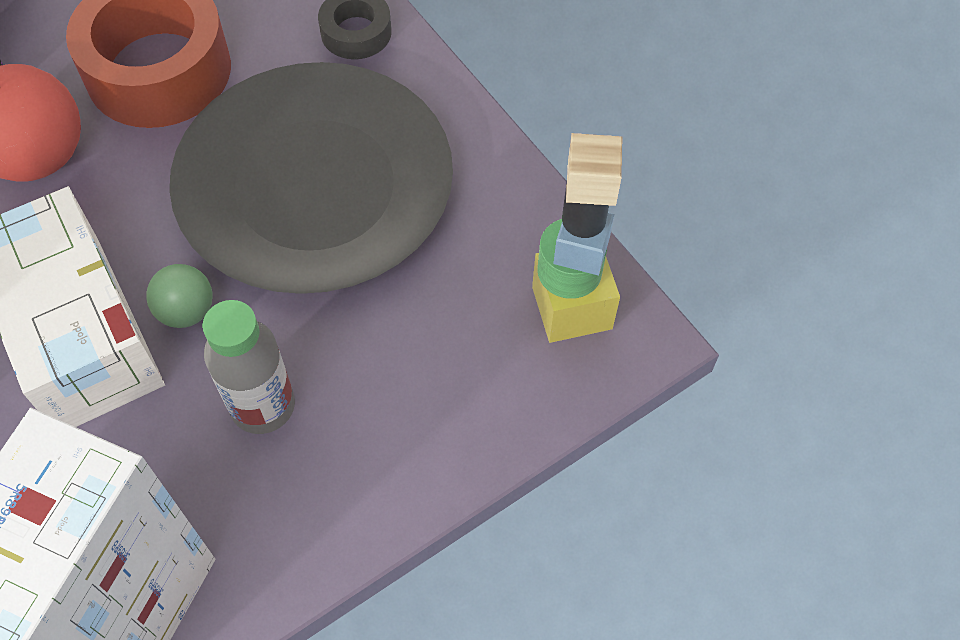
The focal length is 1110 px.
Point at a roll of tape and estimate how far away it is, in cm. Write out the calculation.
Position in the image: (356, 39)
Edges: (320, 29), (390, 29)
Apparent size = 390 - 320 = 70 px
True size: about 5.4 cm
Distance = focal length * true size / apparent size = 1110 * 5.4 / 70 = 85.6 cm
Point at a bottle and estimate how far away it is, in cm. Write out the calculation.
Position in the image: (247, 368)
Edges: (213, 378), (280, 354)
Apparent size = sqrt((280 - 213)^2 + (378 - 354)^2) = 71 px
True size: about 4.1 cm
Distance = focal length * true size / apparent size = 1110 * 4.1 / 71 = 64.1 cm
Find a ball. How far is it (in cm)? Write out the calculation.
Position in the image: (179, 295)
Edges: (156, 318), (202, 273)
Apparent size = sqrt((202 - 156)^2 + (318 - 273)^2) = 64 px
True size: about 4.2 cm
Distance = focal length * true size / apparent size = 1110 * 4.2 / 64 = 72.8 cm
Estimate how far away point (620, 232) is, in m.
1.642
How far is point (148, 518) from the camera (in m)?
0.563
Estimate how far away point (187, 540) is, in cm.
62.5
